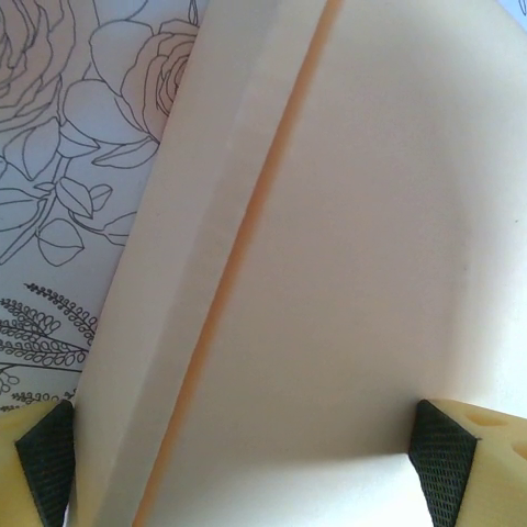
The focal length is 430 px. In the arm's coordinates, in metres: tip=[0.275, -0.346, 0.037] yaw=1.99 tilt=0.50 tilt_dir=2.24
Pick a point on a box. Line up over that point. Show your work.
Box: pixel (374, 242)
Spot straight below the gripper: (243, 420)
Error right in the image ≈ 0.021 m
Error up in the image ≈ 0.041 m
Image right, in the arm's axes = (cos(yaw), sin(yaw)) = (cos(1.99), sin(1.99)) = (-0.407, 0.913)
Image up, in the arm's axes = (-sin(yaw), cos(yaw)) = (-0.913, -0.407)
Move = error right × image right + error up × image up = 0.021 × (-0.407, 0.913) + 0.041 × (-0.913, -0.407) = (-0.046, 0.002) m
Goal = tip + move = (0.275, -0.346) + (-0.046, 0.002) = (0.229, -0.344) m
Distance to move = √((-0.046)² + 0.002²) = 0.046 m
Lined up before moving (within 0.02 m)? 0.046 ≥ 0.02, so no
